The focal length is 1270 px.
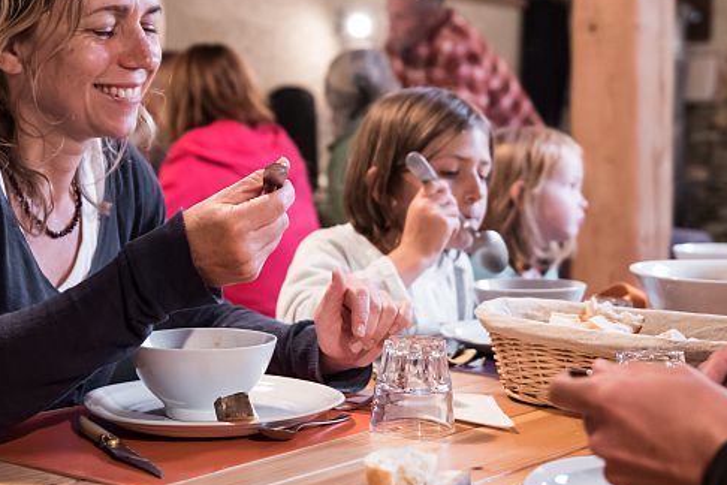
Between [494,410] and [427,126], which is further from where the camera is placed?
[427,126]

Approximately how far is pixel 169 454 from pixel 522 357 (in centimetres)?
47

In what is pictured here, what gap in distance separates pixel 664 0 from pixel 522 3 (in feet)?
15.0

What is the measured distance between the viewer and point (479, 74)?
4.90 metres

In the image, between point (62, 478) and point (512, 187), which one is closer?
point (62, 478)

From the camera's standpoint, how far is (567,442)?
4.55 feet

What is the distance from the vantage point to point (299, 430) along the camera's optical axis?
1.41 m

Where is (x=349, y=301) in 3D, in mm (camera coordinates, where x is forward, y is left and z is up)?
(1613, 18, -74)

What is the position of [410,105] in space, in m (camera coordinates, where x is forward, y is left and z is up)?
(2.48, -0.09, 0.27)

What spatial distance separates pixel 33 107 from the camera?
1706 millimetres

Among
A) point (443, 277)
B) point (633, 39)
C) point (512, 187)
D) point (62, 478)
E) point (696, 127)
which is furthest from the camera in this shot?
point (696, 127)

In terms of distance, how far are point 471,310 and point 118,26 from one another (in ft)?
3.72

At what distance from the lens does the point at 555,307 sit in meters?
1.66

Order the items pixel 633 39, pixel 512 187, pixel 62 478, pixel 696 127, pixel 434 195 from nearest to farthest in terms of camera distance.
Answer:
1. pixel 62 478
2. pixel 434 195
3. pixel 512 187
4. pixel 633 39
5. pixel 696 127

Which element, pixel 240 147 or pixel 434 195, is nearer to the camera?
pixel 434 195

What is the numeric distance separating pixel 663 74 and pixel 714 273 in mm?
2315

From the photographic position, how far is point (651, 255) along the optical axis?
430 centimetres

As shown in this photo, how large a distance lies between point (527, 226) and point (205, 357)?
1800mm

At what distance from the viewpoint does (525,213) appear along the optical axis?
3.08 m

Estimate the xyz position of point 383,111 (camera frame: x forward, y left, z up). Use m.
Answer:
(2.52, -0.04, 0.26)

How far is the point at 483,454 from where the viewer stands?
1.33 meters

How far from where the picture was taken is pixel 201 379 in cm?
139

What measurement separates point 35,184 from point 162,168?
6.43 ft
